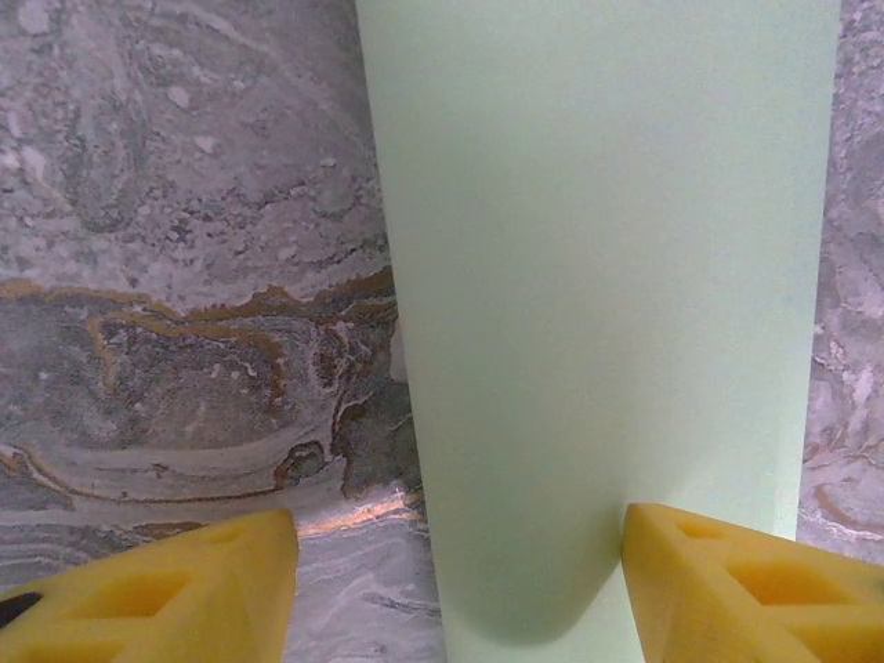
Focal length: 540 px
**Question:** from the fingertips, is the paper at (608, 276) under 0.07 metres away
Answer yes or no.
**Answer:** Yes

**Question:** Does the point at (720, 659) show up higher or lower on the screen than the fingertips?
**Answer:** Lower

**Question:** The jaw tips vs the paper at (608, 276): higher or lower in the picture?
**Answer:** Lower

